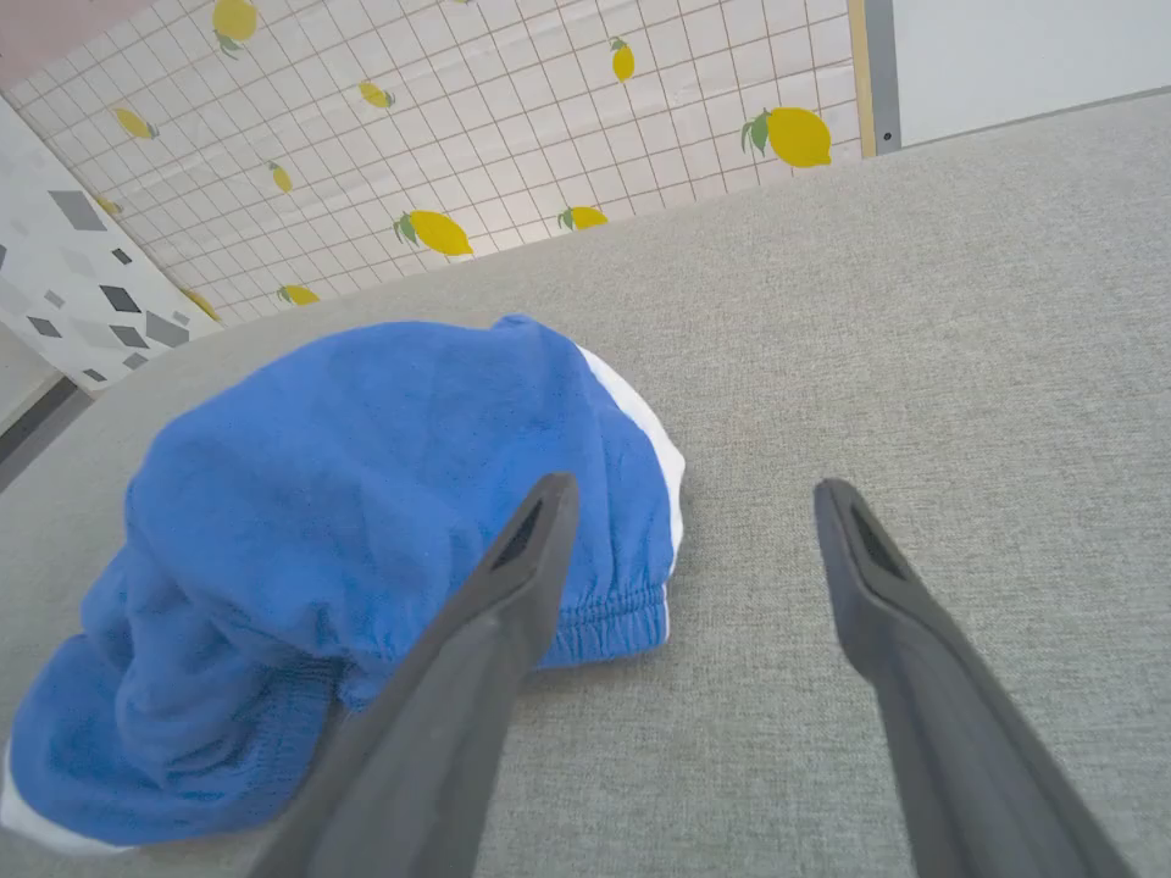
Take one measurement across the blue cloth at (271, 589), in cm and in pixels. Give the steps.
Actual size ≈ 21.0 cm
Endpoints: (23, 701), (636, 426)
Apparent size = √((636 − 23)² + (701 − 426)²) = 672 px
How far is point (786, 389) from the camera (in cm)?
23.6
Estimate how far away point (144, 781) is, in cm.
16.7
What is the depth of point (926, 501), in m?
0.19
